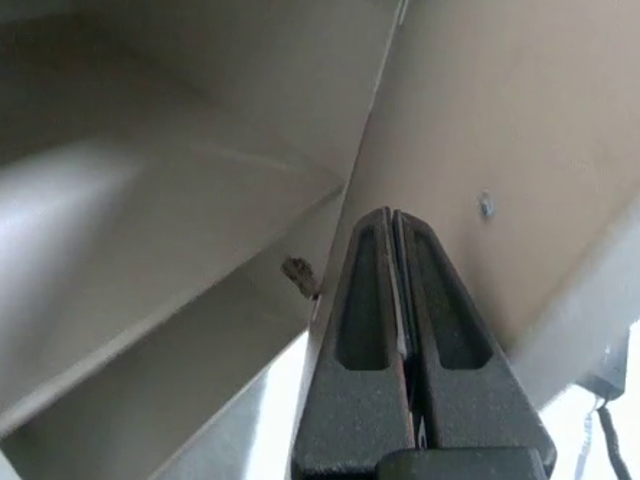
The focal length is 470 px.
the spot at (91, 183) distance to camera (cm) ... 44.8
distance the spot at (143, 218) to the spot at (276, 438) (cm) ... 42.9
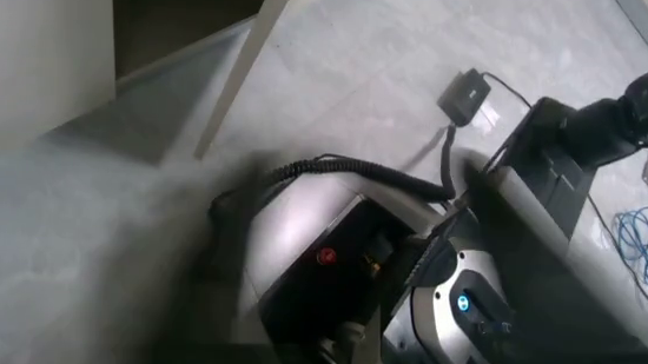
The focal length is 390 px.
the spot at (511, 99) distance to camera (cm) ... 121.7
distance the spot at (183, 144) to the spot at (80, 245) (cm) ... 24.5
